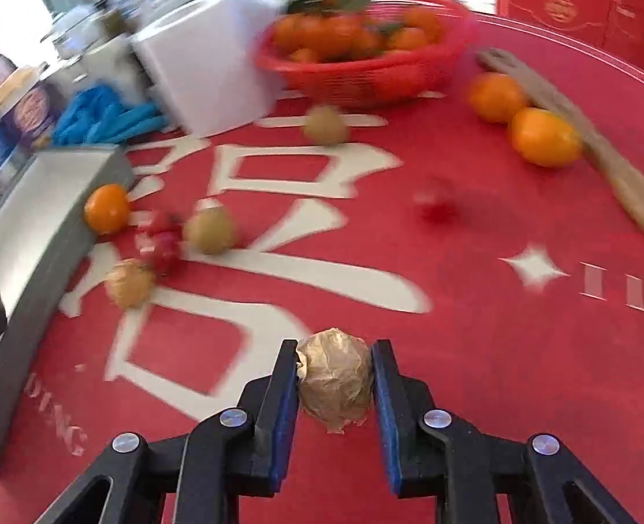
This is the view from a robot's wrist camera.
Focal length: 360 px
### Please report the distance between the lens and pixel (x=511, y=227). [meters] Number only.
0.16

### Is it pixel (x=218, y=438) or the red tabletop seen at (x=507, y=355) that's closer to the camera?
pixel (x=218, y=438)

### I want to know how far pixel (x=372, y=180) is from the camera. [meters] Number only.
0.20

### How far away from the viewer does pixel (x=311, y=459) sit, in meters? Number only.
0.13

